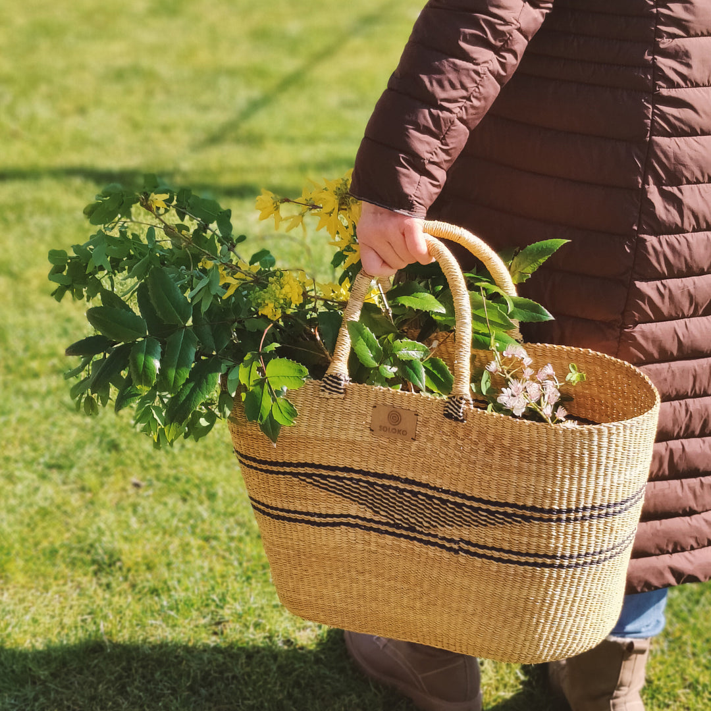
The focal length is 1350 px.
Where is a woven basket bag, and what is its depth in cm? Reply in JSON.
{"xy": [453, 500], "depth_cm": 142.6}
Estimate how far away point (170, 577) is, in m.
2.014
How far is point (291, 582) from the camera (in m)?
1.573
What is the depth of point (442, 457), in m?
1.414
